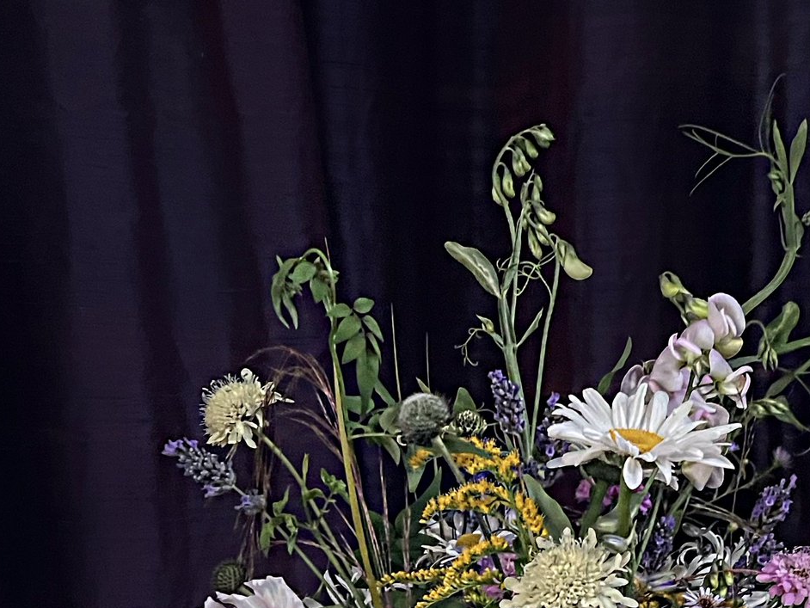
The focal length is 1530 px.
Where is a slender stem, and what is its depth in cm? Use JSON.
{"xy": [543, 347], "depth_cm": 81.9}
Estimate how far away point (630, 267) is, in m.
1.00
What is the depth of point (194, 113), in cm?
98.6
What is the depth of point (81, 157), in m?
0.97
